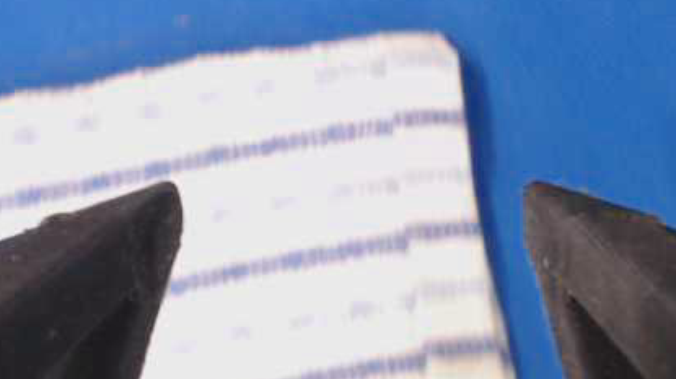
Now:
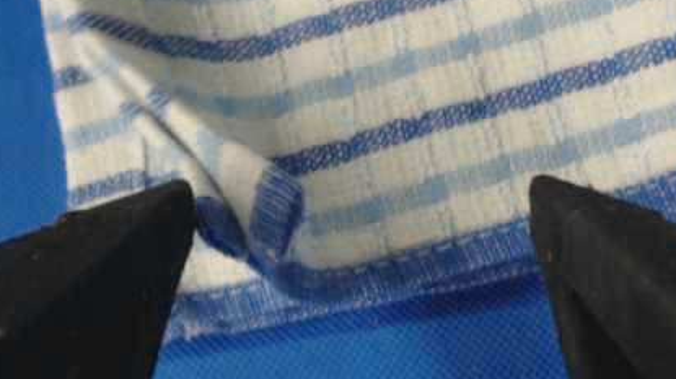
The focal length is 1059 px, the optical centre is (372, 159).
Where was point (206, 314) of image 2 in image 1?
out of view
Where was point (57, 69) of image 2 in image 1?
out of view
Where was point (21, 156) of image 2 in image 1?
out of view
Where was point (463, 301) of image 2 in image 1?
out of view
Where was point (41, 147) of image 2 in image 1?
out of view
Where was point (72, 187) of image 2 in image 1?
out of view
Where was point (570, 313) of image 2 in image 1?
on the gripper
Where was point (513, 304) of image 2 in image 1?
out of view
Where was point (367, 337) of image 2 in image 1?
out of view
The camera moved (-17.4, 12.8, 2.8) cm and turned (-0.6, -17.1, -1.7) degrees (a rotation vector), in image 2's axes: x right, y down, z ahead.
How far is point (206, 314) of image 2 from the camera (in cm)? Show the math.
Match in image 1: out of view, so can't triangulate
Depth by eye ≈ 20.6 cm
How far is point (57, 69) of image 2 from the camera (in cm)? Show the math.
Match in image 1: out of view, so can't triangulate
Depth by eye ≈ 22.1 cm
